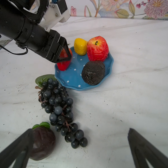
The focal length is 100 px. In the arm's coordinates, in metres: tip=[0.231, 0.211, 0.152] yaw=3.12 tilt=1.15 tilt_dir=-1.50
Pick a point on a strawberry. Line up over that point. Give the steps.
Strawberry: pixel (62, 65)
Where the gripper would land: (94, 150)
Gap right in the picture ≈ -0.082 m
Gap up in the picture ≈ 0.215 m
Picture right, in the arm's axes = (cos(yaw), sin(yaw)) = (cos(3.12), sin(3.12)) = (-1.000, 0.022)
Picture up, in the arm's axes = (-sin(yaw), cos(yaw)) = (-0.022, -1.000)
Move = gap right × picture right + gap up × picture up = -0.082 × (-1.000, 0.022) + 0.215 × (-0.022, -1.000) = (0.077, -0.217) m
Target = tip + move = (0.231, 0.211) + (0.077, -0.217) = (0.308, -0.006) m
Distance to move = √(0.077² + (-0.217)²) = 0.230 m
Lined up already (within 0.02 m)? 0.230 ≥ 0.02, so no
